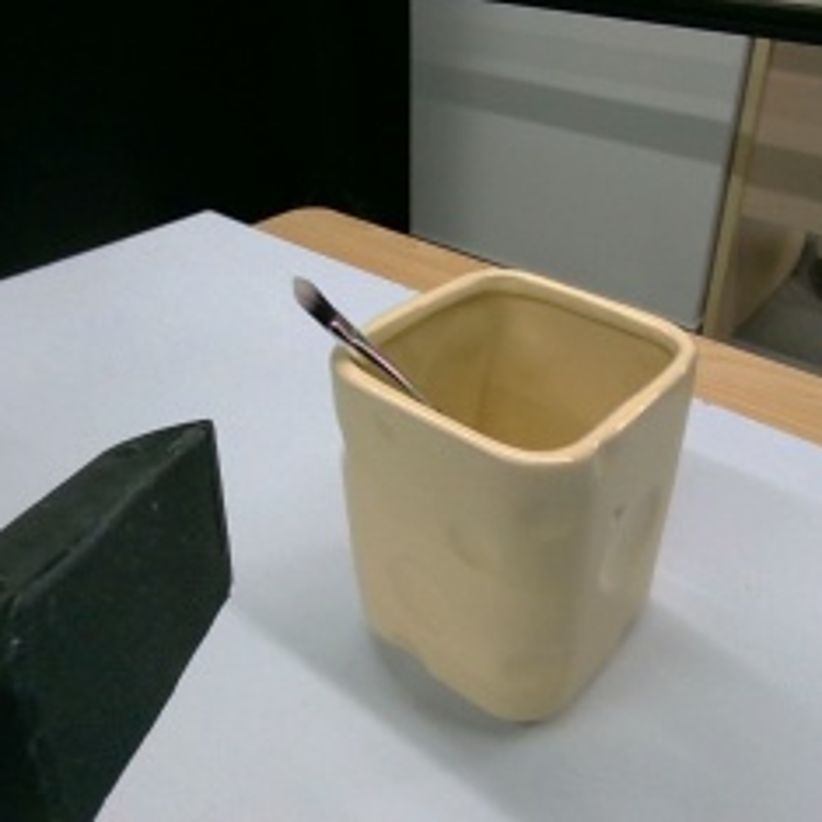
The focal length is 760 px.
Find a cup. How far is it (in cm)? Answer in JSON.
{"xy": [508, 491], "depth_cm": 17.4}
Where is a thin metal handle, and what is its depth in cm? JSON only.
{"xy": [351, 341], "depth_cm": 20.0}
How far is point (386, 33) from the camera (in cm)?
128.6
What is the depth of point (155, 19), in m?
1.157
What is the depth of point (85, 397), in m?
0.371
